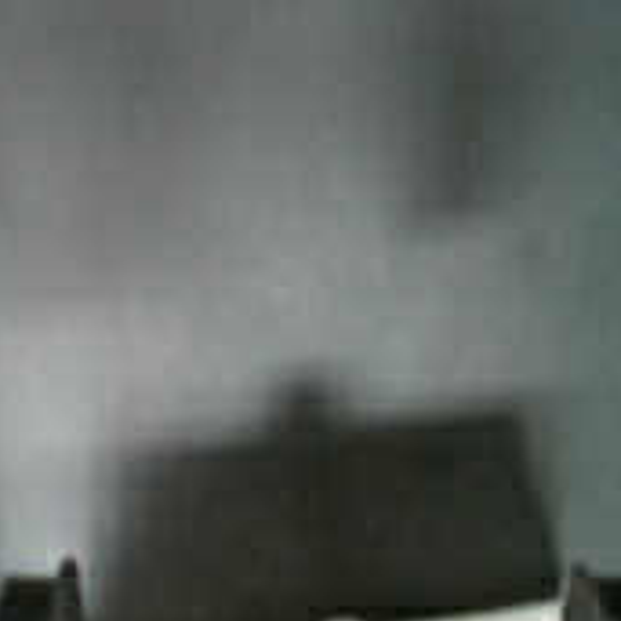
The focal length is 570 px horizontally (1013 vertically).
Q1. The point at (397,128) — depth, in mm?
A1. approximately 95 millimetres

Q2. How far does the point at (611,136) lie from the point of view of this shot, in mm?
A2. approximately 102 millimetres

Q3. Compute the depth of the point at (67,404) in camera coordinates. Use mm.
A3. approximately 101 millimetres

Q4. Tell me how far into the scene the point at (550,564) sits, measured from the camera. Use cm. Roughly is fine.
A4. approximately 13 centimetres

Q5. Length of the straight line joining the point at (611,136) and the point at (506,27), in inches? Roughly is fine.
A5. approximately 1 inch

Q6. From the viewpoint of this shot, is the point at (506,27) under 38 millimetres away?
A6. no

